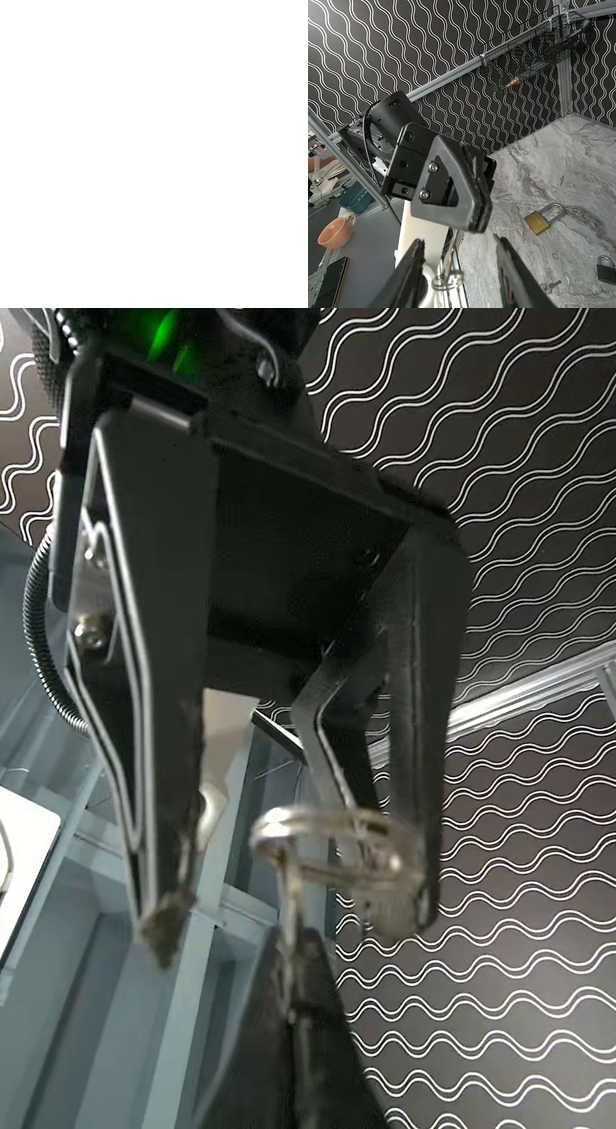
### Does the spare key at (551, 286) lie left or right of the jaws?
right

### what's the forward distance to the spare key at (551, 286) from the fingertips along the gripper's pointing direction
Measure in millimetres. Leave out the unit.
157

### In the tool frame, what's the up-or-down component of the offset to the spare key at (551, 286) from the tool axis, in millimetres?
356 down

